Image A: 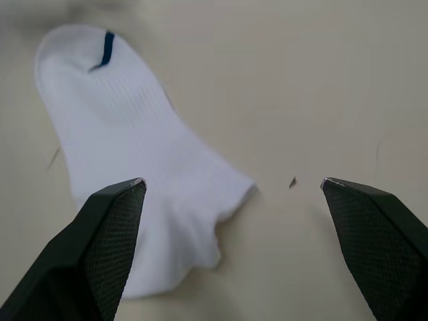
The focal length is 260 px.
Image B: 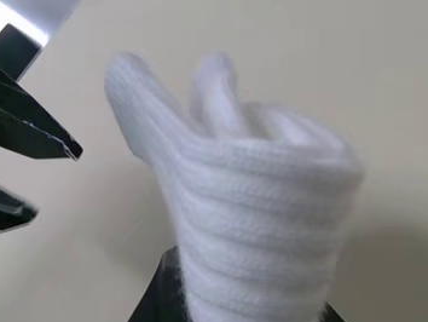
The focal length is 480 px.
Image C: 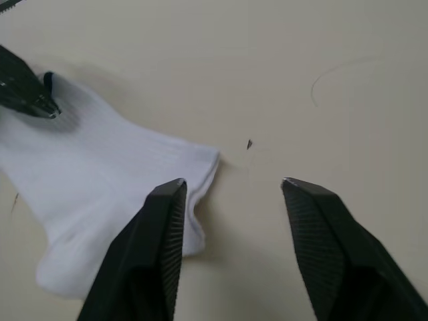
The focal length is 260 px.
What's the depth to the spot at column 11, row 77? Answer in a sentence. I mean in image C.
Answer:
The spot at column 11, row 77 is at a depth of 166 millimetres.
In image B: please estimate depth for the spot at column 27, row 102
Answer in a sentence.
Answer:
As far as I can tell, the spot at column 27, row 102 is 154 millimetres from the camera.
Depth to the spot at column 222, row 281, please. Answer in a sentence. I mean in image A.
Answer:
The picture puts the spot at column 222, row 281 at a depth of 118 millimetres.
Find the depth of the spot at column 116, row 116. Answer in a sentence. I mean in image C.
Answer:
The camera sees the spot at column 116, row 116 at a depth of 190 millimetres.
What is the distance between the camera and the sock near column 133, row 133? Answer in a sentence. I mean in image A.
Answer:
Seen from the camera, the sock near column 133, row 133 lies at a depth of 167 millimetres.
